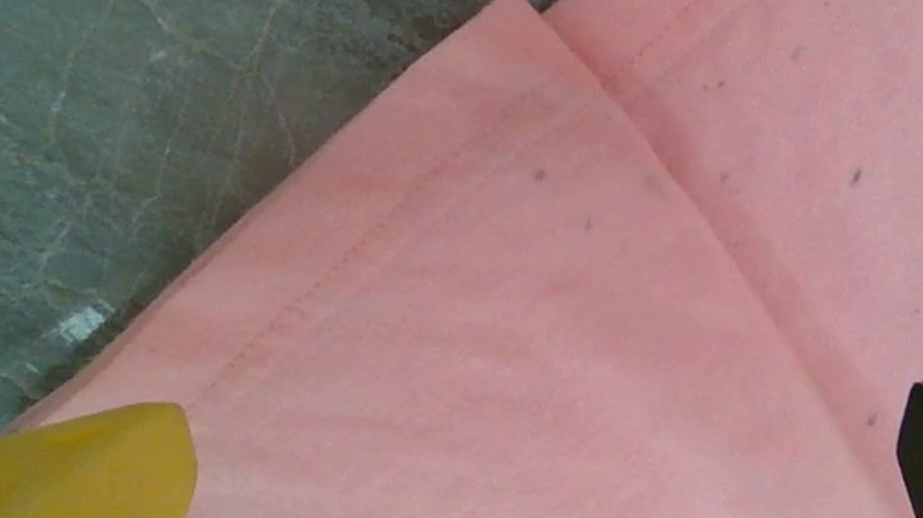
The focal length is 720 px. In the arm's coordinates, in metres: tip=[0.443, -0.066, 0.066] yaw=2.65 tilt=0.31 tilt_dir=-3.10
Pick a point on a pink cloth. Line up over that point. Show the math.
Pink cloth: pixel (588, 321)
Spot straight below the gripper: (476, 260)
Error right in the picture ≈ 0.022 m
Error up in the picture ≈ -0.016 m
Picture right, in the arm's axes = (cos(yaw), sin(yaw)) = (cos(2.65), sin(2.65)) = (-0.882, 0.472)
Picture up, in the arm's axes = (-sin(yaw), cos(yaw)) = (-0.472, -0.882)
Move = error right × picture right + error up × picture up = 0.022 × (-0.882, 0.472) + (-0.016) × (-0.472, -0.882) = (-0.012, 0.024) m
New position = tip + move = (0.443, -0.066) + (-0.012, 0.024) = (0.431, -0.042) m
Distance to move = √((-0.012)² + 0.024²) = 0.027 m
Lined up to begin with (within 0.02 m)? 0.027 ≥ 0.02, so no
